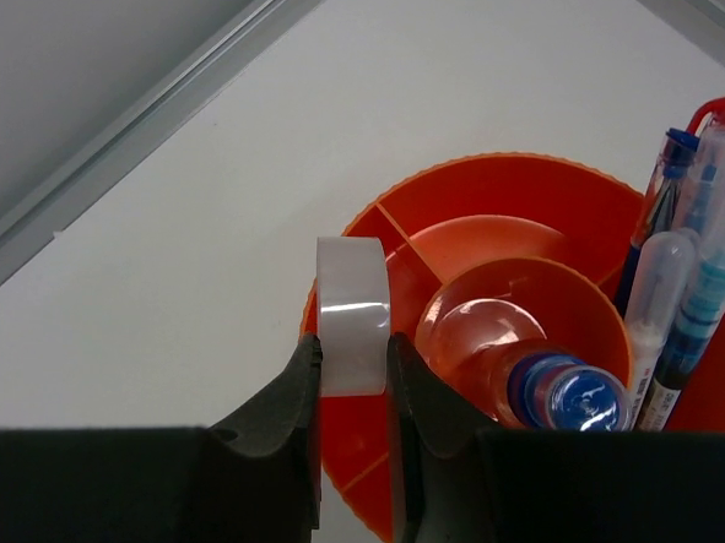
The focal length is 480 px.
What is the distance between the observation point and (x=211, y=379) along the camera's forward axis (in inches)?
10.83

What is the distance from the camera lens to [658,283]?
4.96 inches

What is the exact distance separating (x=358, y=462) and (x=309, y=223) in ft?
0.494

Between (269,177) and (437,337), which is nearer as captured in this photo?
(437,337)

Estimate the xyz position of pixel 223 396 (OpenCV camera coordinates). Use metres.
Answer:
(-0.078, 0.071, 0.272)

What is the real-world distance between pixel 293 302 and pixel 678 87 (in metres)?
0.248

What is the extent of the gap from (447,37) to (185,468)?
306 mm

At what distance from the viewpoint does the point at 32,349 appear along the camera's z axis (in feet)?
0.969

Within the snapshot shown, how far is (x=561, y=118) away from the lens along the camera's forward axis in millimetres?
273

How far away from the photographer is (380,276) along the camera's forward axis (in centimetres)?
14.2

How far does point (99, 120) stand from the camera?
0.335m

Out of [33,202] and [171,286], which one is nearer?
[171,286]

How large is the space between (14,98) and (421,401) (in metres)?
0.323

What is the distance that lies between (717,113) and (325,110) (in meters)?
0.219

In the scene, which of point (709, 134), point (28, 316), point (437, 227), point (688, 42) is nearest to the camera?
point (709, 134)

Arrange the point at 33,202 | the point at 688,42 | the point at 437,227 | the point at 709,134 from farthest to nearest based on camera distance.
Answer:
the point at 33,202 > the point at 688,42 > the point at 437,227 > the point at 709,134

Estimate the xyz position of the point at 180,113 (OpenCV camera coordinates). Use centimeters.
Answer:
(-12.1, -10.5, 31.9)

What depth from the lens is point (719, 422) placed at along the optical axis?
15.9 cm

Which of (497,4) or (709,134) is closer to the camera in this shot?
(709,134)

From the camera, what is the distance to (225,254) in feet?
0.945

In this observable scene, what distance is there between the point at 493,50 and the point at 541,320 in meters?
0.196

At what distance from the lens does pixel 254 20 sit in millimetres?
330

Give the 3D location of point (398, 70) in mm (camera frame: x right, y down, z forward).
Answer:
(22, -123, 294)
